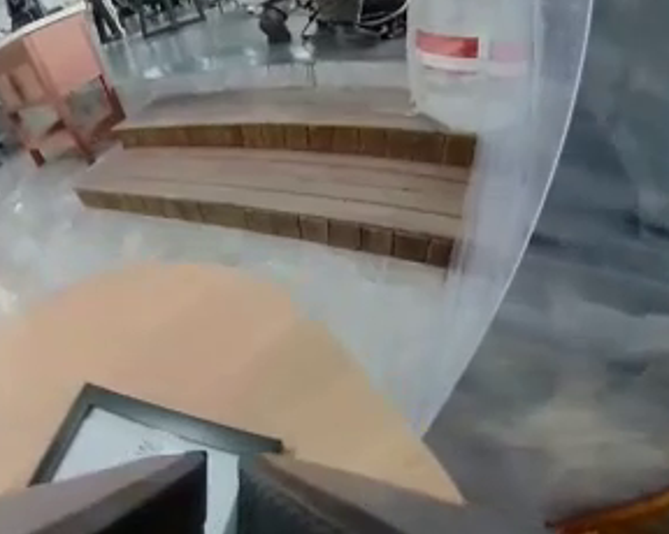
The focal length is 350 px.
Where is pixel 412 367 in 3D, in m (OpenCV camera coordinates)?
(0.176, 0.218, 0.778)

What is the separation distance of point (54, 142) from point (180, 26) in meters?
2.039

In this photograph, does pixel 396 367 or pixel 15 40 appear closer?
pixel 396 367

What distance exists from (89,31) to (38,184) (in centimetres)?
92.1

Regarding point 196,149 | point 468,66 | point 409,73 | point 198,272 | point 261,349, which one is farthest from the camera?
point 196,149

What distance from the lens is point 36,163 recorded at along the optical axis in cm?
167.5

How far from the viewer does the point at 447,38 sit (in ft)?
3.003

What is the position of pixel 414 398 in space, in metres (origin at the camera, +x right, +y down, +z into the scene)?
(0.176, 0.270, 0.732)

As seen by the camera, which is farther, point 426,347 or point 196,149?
point 196,149

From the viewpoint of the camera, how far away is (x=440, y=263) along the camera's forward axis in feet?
3.121

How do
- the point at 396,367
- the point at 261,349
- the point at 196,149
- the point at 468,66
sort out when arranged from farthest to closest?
the point at 196,149 > the point at 468,66 > the point at 396,367 > the point at 261,349

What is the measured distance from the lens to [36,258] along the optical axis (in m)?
1.069

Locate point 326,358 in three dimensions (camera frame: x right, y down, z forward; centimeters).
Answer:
(-0.4, 6.7, 25.8)

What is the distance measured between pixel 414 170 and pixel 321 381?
3.152ft

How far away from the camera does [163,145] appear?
1359 millimetres

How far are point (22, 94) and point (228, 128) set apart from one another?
1.280m

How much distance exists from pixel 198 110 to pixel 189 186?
1.547ft

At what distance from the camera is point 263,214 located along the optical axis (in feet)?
3.347

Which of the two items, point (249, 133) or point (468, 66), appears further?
point (249, 133)

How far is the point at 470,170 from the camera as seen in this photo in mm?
1084

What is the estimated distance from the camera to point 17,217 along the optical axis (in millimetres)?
1310

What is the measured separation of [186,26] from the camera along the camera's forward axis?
284.5 centimetres

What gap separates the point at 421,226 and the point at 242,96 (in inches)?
39.00
